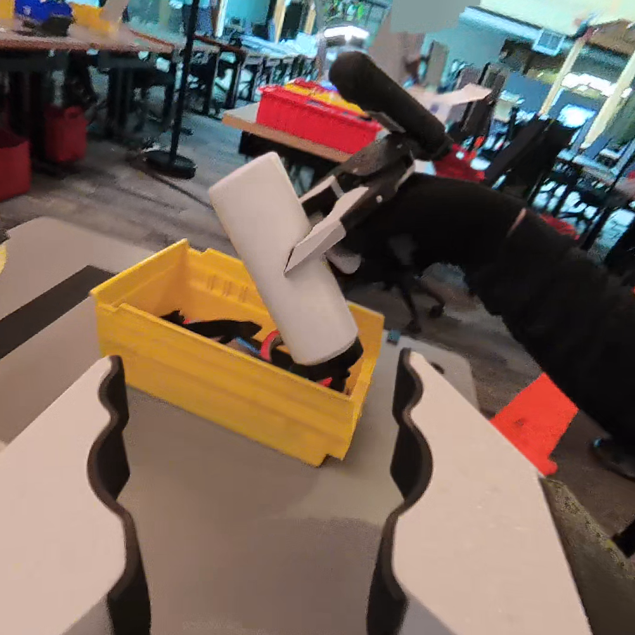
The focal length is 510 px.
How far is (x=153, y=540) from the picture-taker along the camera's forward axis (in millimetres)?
378

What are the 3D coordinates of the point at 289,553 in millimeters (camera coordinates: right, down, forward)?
(-26, 207, 411)

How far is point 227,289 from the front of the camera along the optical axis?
686 millimetres

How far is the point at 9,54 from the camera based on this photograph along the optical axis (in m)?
2.40

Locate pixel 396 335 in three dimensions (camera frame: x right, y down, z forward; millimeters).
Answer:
(122, 42, 863)

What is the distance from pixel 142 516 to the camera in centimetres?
39.5

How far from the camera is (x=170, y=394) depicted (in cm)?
53.0

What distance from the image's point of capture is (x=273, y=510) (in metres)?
0.45

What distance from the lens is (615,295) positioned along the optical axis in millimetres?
485

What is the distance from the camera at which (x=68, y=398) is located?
104 millimetres

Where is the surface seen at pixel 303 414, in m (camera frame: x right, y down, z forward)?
(-0.016, 0.100, 0.494)

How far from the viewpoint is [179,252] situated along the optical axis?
2.189 feet
